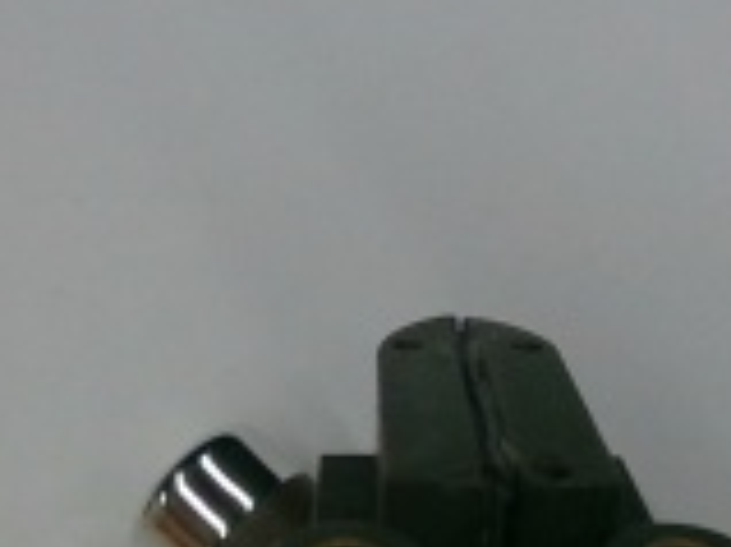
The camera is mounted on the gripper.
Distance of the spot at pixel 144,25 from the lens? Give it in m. That's 0.165 m.
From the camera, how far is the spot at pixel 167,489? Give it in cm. 10.4 cm from the camera.
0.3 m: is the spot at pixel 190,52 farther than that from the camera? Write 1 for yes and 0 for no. 0
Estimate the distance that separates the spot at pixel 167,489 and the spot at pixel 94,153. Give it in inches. Best guess: 2.6 in.
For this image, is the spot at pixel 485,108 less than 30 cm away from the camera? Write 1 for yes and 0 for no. 1
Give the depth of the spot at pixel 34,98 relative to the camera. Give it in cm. Depth: 15.8 cm.
